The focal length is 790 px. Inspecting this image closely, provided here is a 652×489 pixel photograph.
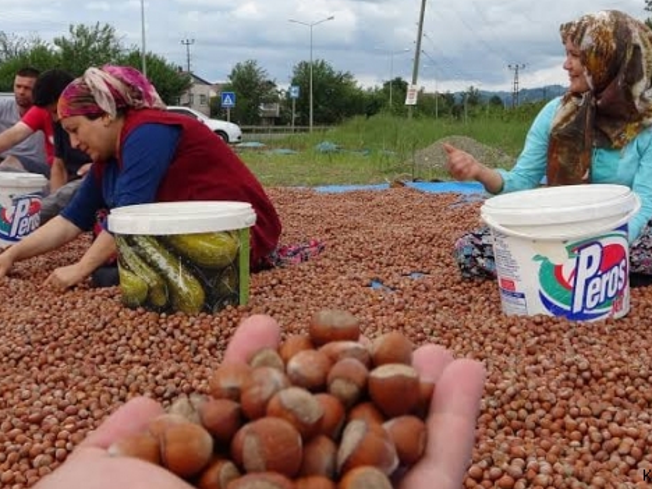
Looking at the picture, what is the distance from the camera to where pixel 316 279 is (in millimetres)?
3775

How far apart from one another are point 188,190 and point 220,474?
2528mm

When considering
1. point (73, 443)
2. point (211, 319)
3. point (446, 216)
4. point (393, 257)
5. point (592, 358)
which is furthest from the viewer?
point (446, 216)

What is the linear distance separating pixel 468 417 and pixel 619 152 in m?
2.41

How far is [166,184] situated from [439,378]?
2.34 metres

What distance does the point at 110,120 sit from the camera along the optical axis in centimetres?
332

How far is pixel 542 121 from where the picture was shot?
3.61 m

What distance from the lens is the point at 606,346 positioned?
8.69 feet

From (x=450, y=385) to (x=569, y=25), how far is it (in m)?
2.38

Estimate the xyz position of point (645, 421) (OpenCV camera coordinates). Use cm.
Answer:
(87, 48, 214)

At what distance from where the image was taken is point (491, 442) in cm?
208

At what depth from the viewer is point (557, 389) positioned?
2.32 meters

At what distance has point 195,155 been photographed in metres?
3.53

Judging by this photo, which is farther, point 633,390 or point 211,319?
point 211,319

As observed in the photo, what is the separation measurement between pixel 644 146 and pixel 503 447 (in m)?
1.81

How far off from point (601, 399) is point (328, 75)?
55.2 m

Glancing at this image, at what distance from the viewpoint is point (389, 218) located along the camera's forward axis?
6009mm

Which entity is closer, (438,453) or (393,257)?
(438,453)

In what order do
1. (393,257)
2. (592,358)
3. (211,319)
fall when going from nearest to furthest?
1. (592,358)
2. (211,319)
3. (393,257)

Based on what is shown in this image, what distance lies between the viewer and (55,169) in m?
5.02

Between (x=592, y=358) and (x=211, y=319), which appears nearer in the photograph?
(x=592, y=358)

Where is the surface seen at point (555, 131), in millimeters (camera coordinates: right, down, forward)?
(999, -492, 3423)

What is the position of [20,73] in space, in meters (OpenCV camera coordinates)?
(-2.18, -1.22, 5.71)
